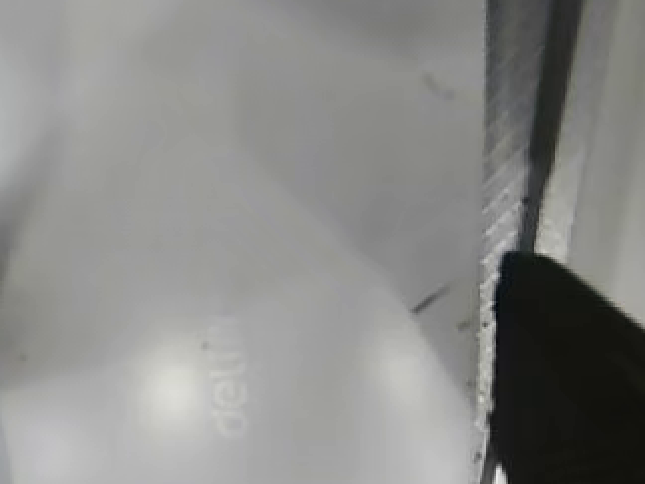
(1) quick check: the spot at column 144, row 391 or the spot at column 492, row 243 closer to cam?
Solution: the spot at column 144, row 391
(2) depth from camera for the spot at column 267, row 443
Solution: 0.128 m
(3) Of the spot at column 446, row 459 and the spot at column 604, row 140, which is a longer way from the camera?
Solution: the spot at column 604, row 140
